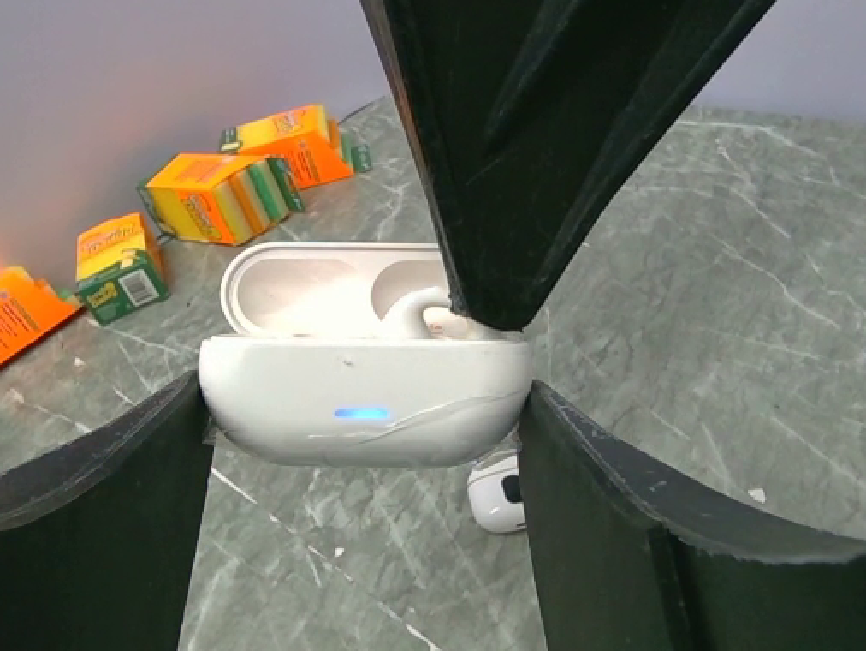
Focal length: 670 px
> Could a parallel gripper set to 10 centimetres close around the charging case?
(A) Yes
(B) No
(A)
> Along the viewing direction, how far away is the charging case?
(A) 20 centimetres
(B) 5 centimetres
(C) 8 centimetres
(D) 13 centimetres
(D)
